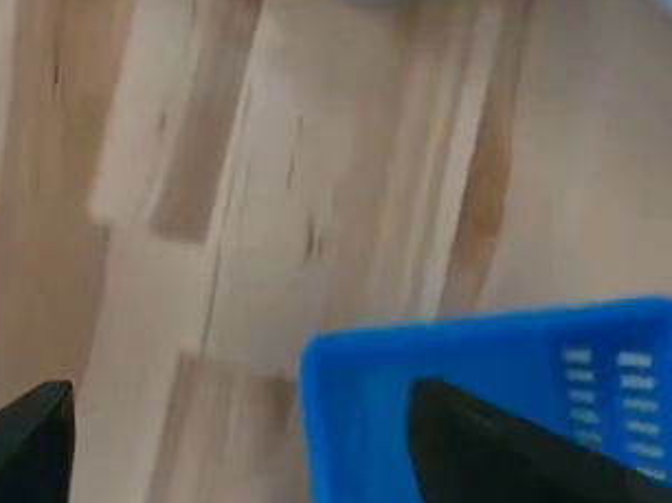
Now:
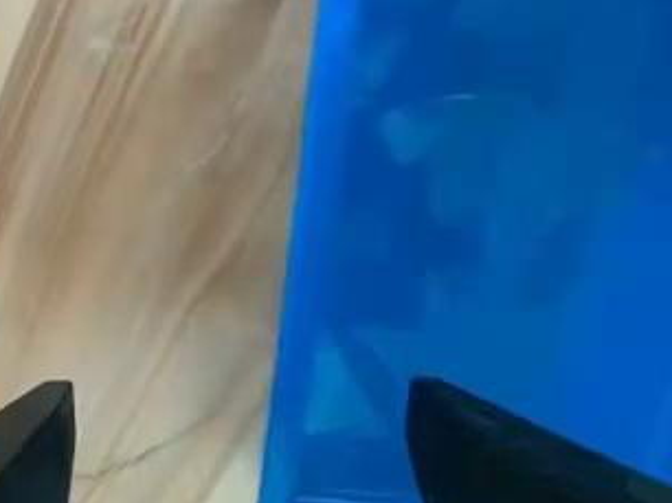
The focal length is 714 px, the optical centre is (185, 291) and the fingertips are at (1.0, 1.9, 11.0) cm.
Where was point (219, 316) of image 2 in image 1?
out of view
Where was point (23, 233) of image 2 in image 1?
out of view
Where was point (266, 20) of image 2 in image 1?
[281, 431]
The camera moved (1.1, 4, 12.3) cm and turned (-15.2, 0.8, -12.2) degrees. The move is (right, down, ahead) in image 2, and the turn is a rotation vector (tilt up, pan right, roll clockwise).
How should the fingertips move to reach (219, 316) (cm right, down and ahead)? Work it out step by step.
Same point in image 1: out of view, so can't triangulate
Estimated depth ≈ 15.5 cm
Right of the camera = (x − centre x) × depth ÷ focal length = (219 − 185) × 15.5 ÷ 714 = 0.7 cm
Down from the camera = (y − centre y) × depth ÷ focal length = (316 − 291) × 15.5 ÷ 714 = 0.5 cm
From the fingertips = (right, down, depth) − fingertips = (0.7, 0.5, 15.5) − (1.0, 1.9, 11.0) = (-0.3, -1.4, 4.5) cm
Would the fingertips close on that exact spot? no
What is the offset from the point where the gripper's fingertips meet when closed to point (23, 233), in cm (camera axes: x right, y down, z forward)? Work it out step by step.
Same point in image 1: out of view, so can't triangulate
Estimated depth ≈ 14.9 cm
Right of the camera = (x − centre x) × depth ÷ focal length = (23 − 185) × 14.9 ÷ 714 = -3.4 cm
Down from the camera = (y − centre y) × depth ÷ focal length = (233 − 291) × 14.9 ÷ 714 = -1.2 cm
From the fingertips = (right, down, depth) − fingertips = (-3.4, -1.2, 14.9) − (1.0, 1.9, 11.0) = (-4.4, -3.1, 3.9) cm
Would the fingertips close on that exact spot? no
